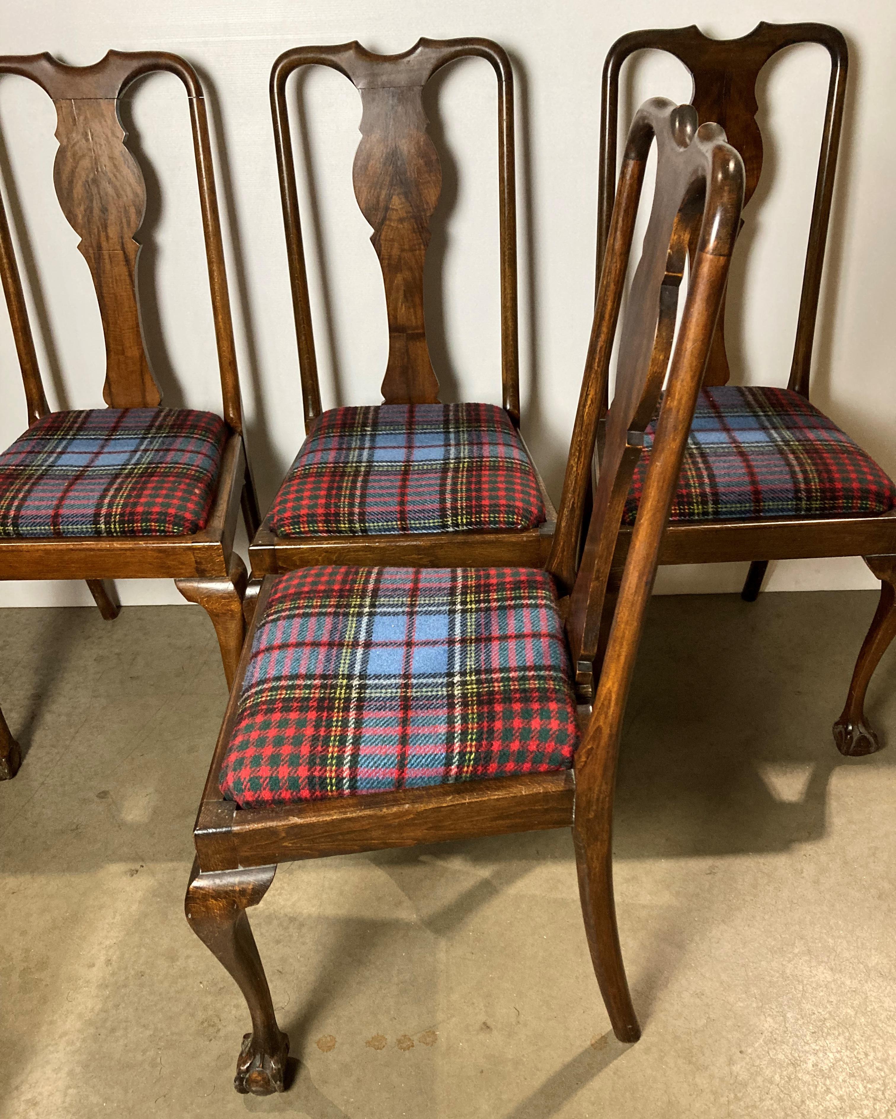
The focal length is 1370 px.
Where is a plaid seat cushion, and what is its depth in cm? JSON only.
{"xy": [401, 685], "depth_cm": 159.4}
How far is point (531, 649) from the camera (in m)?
1.638
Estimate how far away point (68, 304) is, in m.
2.383
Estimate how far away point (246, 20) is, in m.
2.142
